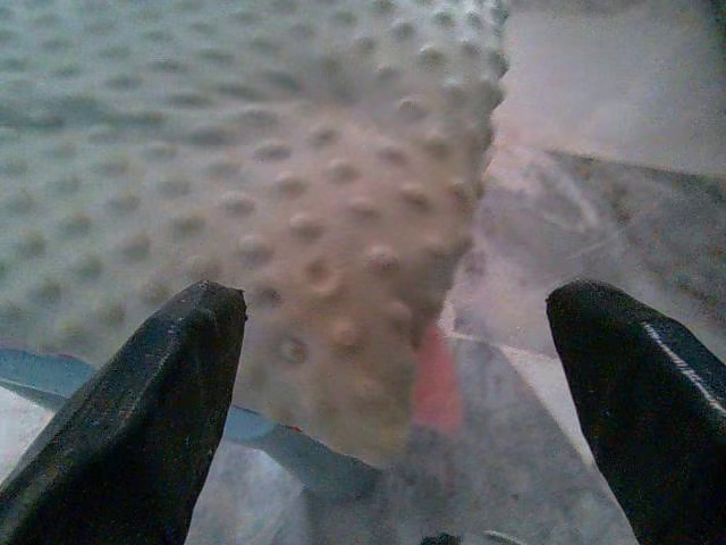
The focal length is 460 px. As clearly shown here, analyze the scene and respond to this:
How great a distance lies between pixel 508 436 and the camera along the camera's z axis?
503mm

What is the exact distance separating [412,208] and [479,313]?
1.490 ft

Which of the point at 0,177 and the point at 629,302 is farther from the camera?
the point at 0,177

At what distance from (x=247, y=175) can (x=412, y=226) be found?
0.054 metres

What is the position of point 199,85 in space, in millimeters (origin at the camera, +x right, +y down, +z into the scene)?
(-60, -66, 167)

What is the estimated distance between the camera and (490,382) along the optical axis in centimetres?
53.3

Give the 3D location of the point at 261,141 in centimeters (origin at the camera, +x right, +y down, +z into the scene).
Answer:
(-3.5, -4.3, 15.6)

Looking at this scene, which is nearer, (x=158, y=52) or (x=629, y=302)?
(x=629, y=302)

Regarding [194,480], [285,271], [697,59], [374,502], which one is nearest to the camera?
[194,480]

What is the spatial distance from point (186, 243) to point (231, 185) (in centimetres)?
2.3

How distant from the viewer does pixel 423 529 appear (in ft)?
1.528

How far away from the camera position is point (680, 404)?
0.063 meters

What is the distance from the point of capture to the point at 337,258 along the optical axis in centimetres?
13.3

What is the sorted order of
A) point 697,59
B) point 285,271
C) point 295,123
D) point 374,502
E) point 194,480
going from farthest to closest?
1. point 697,59
2. point 374,502
3. point 295,123
4. point 285,271
5. point 194,480

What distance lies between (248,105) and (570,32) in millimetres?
855

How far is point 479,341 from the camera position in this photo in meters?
0.558

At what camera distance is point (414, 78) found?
0.170 meters

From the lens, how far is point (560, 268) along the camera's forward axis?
59.1 cm

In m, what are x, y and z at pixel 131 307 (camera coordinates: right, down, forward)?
(-0.065, 0.010, 0.128)

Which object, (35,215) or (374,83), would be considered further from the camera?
(374,83)

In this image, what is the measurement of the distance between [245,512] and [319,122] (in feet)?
1.521

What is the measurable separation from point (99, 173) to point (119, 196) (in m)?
0.014

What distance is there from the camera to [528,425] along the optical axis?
0.507 meters
